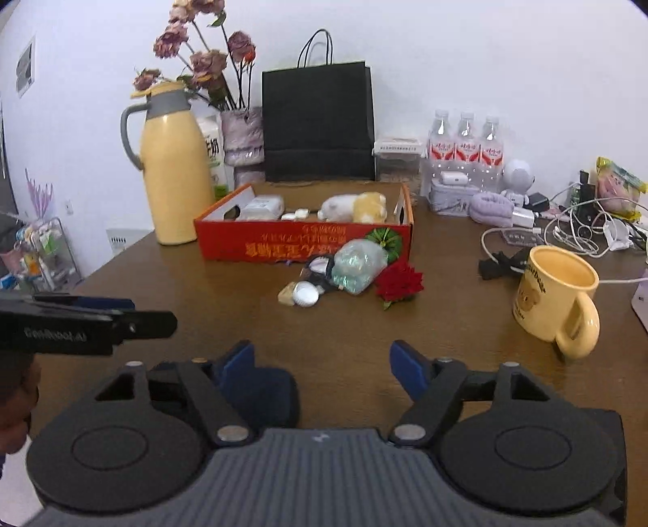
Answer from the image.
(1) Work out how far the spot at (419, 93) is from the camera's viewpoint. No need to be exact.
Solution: Around 23 in
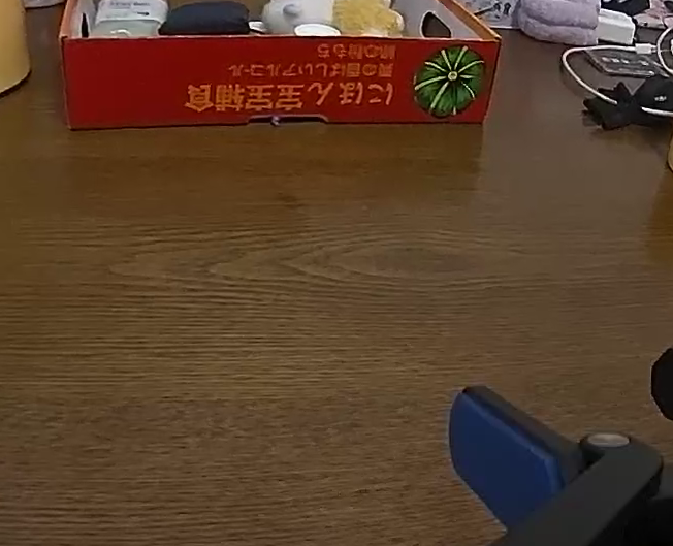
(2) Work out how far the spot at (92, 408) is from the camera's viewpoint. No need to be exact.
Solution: Around 12 in
